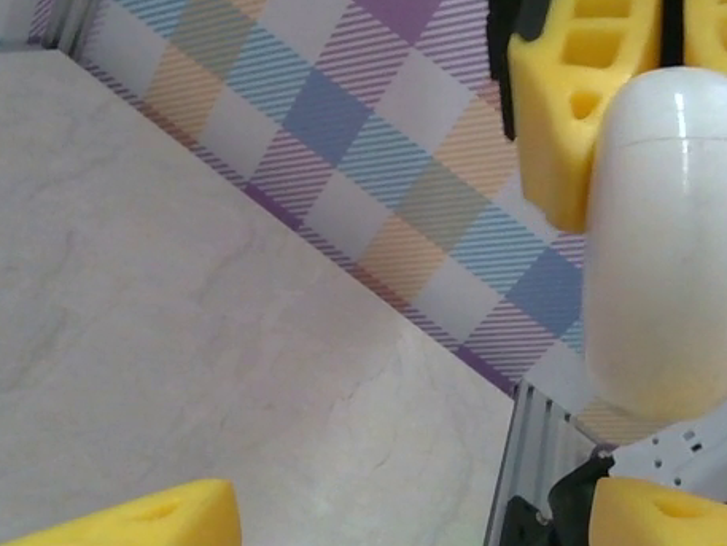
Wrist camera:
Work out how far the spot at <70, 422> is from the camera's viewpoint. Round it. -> 43 centimeters.
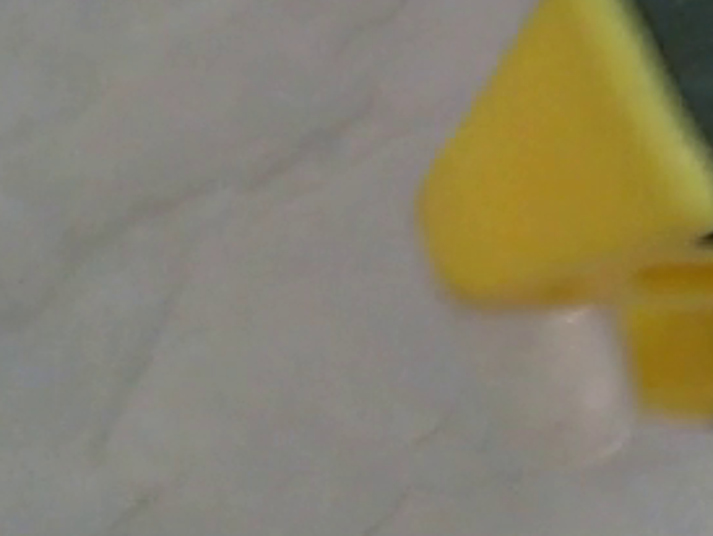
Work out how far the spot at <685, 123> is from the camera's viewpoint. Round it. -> 9 centimeters.
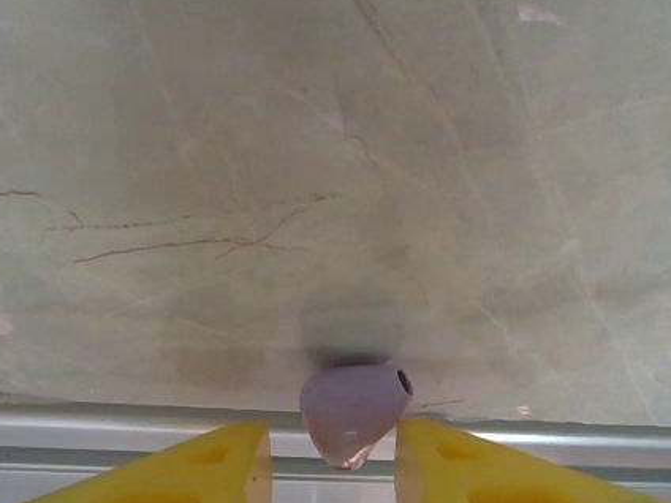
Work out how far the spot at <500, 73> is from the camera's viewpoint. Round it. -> 6 centimeters.
